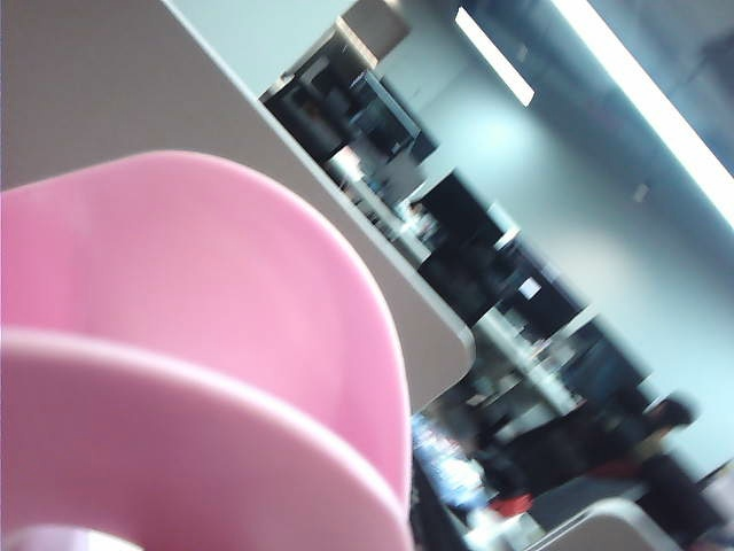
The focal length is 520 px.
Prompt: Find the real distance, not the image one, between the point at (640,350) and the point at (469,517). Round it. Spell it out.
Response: Fourteen feet

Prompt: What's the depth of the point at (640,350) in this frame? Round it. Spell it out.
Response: Fifteen feet

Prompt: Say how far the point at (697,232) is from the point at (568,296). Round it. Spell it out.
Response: Six feet

